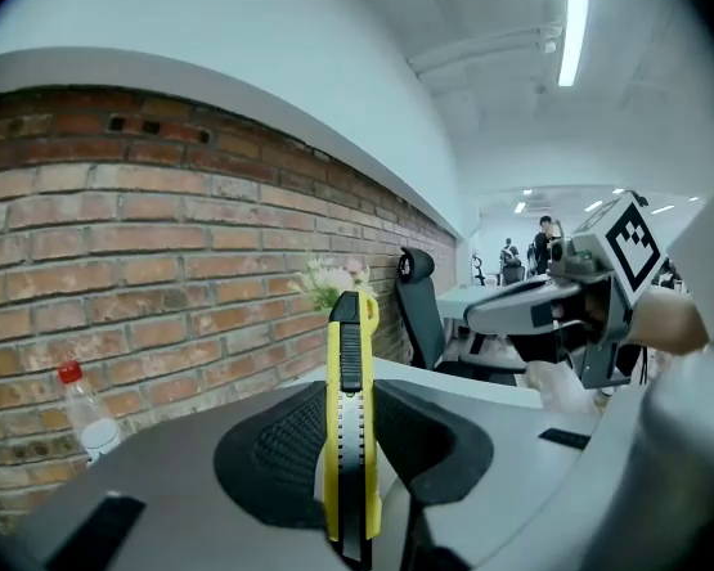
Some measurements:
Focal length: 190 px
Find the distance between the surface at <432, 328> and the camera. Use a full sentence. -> From the look of it, the surface at <432, 328> is 0.952 m from the camera.
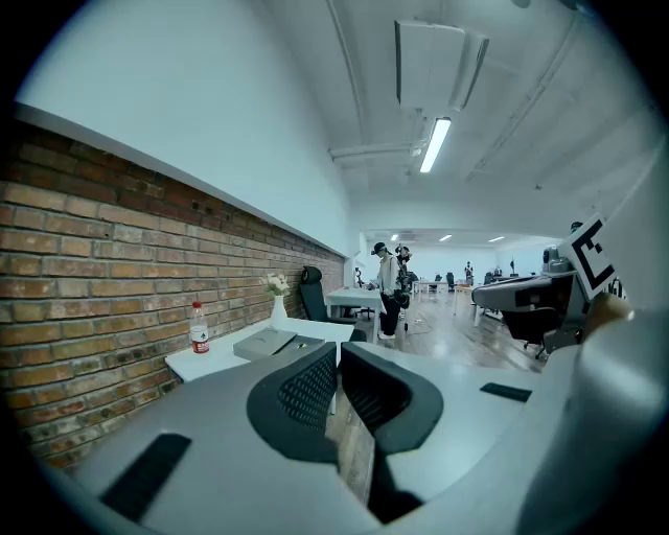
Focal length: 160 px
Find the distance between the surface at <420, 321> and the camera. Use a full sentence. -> From the look of it, the surface at <420, 321> is 3.144 m from the camera.
